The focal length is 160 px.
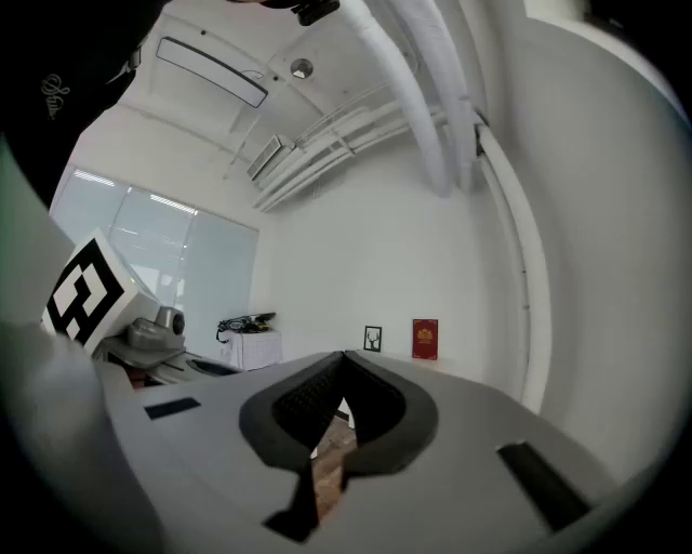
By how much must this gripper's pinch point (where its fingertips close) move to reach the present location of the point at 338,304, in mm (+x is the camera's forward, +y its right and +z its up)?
(1524, -58, -263)

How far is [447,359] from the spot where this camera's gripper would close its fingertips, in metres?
1.185

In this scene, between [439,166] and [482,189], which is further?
[482,189]

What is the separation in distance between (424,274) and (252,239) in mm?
2868

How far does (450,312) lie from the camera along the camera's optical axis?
99.4cm

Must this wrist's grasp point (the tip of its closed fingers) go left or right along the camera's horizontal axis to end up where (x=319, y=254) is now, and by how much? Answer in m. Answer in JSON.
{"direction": "left", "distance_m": 0.315}

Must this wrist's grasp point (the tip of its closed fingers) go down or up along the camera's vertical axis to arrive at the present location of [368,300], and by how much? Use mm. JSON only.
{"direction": "down", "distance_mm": 187}

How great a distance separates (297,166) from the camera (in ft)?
6.262

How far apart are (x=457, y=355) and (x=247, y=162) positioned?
3991mm

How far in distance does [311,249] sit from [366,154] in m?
1.494

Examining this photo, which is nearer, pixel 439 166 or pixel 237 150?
pixel 439 166

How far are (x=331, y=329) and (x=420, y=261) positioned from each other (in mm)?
1065

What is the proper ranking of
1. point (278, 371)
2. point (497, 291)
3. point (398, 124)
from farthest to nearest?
point (398, 124) → point (497, 291) → point (278, 371)

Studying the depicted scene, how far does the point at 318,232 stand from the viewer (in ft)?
7.024

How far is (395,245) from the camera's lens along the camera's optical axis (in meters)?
1.382

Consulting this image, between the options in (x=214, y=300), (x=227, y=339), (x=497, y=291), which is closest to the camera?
(x=497, y=291)

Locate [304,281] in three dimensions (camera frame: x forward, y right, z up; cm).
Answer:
(207.8, -53.1, -11.2)

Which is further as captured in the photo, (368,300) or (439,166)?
(368,300)

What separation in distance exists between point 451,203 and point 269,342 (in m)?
2.581

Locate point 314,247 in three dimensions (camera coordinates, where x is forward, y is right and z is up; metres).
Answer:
(2.118, -0.412, 0.343)

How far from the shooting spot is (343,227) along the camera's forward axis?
1.852 metres

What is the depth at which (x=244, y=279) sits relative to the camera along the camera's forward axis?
253.1 centimetres

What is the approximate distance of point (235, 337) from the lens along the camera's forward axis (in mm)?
1721

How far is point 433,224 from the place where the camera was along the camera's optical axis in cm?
119.8

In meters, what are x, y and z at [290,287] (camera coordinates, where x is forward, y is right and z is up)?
(2.269, -0.788, -0.201)

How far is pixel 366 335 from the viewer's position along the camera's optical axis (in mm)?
1350

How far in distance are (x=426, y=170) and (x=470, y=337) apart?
1.464 meters
